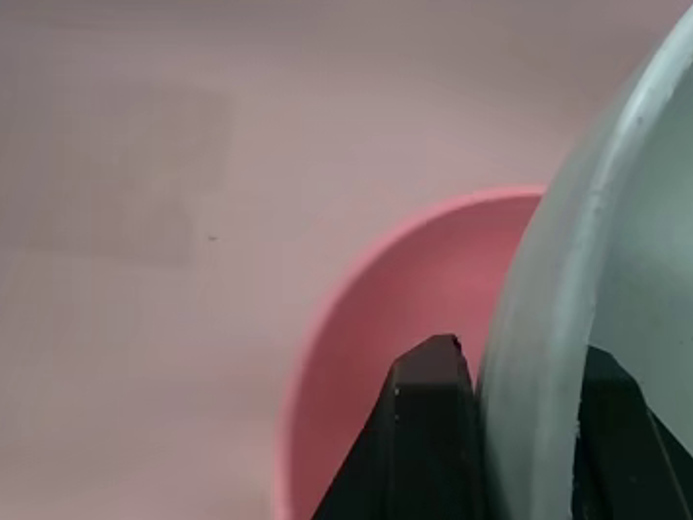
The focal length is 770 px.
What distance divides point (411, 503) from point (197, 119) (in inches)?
7.38

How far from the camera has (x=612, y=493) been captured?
0.062m

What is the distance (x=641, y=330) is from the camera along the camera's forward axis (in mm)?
109

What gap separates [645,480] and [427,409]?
0.80 inches

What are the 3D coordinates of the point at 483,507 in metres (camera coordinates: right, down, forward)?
(0.011, 0.021, 0.063)

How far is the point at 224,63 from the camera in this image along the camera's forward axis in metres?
0.241

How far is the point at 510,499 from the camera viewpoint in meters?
0.064

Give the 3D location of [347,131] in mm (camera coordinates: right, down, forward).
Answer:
(1, -40, 243)

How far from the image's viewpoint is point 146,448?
0.647 ft

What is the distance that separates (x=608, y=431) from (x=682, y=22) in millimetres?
37

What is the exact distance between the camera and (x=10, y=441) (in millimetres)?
192

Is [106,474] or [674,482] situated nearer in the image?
[674,482]

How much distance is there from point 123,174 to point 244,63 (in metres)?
0.052

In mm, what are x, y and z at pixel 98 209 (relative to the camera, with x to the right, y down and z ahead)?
(-68, -14, 218)

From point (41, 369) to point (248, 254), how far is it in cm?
6.1

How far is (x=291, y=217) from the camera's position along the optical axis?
22.9cm

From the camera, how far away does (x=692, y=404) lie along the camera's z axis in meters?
0.114

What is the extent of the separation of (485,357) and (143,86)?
182 millimetres

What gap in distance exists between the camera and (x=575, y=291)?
6.2 centimetres

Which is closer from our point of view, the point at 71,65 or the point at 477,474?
the point at 477,474
